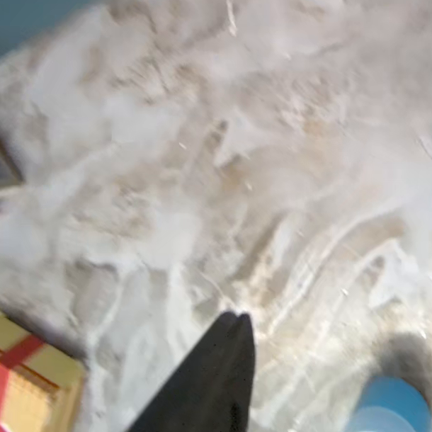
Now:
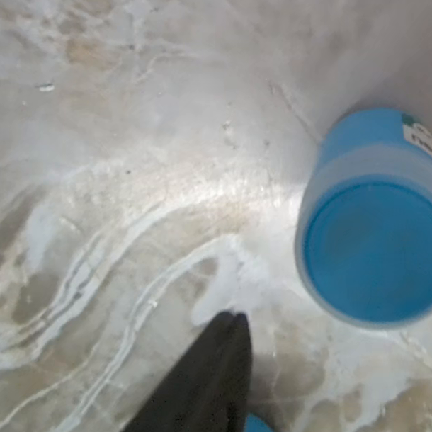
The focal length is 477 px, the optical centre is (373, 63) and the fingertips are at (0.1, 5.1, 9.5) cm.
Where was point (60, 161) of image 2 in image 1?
[296, 193]
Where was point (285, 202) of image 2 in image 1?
[425, 213]
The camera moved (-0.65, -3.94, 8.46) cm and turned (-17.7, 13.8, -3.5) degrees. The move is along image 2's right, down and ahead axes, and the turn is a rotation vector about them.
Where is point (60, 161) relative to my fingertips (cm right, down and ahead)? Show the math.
Same point in image 1: (296, 193)
Lens distortion: small
Without the rotation = (296, 193) rotated by (17.7, -13.8, 3.5) degrees = (171, 37)
Disparity in y = 37 - 161 = -124 px
Pixels from centre = 37 - 63 = -26 px
Depth = (focal length * move down - pixels from centre * move ahead) / disparity = (477 * (-3.94) - (-26) * 8.46) / (-124) = (-1879.38 - (-219.96)) / (-124) = -1659.42 / (-124) = 13.4 cm
Right of the camera: about -8.8 cm
Down from the camera: about 2.6 cm
From the fingertips = (right, down, depth) - fingertips = (-8.8, 2.6, 13.4) - (0.1, 5.1, 9.5) = (-8.9, -2.5, 3.9) cm
Between the fingers? no
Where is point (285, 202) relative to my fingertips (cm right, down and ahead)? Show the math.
Same point in image 1: (425, 213)
Lens distortion: small
Without the rotation = (425, 213) rotated by (17.7, -13.8, 3.5) degrees = (304, 60)
Disparity in y = 60 - 202 = -142 px
Pixels from centre = 60 - 63 = -3 px
Depth = (focal length * move down - pixels from centre * move ahead) / disparity = (477 * (-3.94) - (-3) * 8.46) / (-142) = (-1879.38 - (-25.38)) / (-142) = -1854 / (-142) = 13.1 cm
Right of the camera: about -2.4 cm
Down from the camera: about 3.6 cm
From the fingertips = (right, down, depth) - fingertips = (-2.4, 3.6, 13.1) - (0.1, 5.1, 9.5) = (-2.5, -1.5, 3.6) cm
Between the fingers? no
